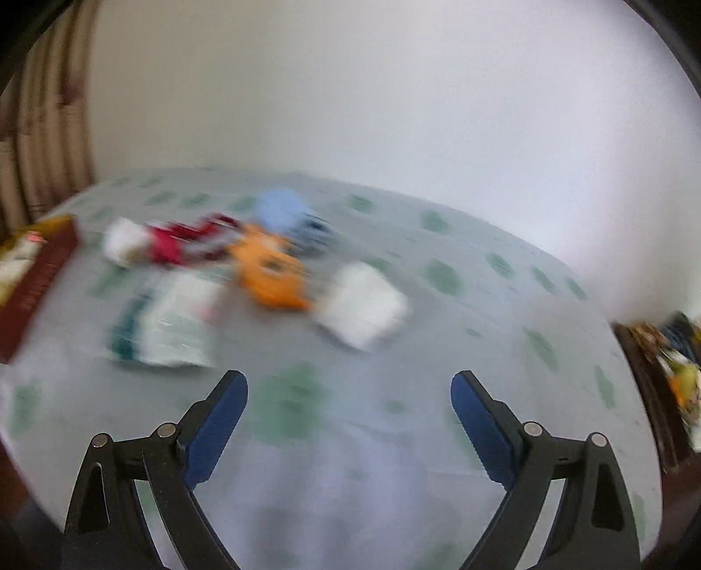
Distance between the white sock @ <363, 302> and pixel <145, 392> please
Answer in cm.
17.7 cm
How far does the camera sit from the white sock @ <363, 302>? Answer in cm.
19.9 cm
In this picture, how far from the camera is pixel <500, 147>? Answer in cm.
37.4 cm
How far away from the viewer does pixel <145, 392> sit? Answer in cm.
14.3 cm
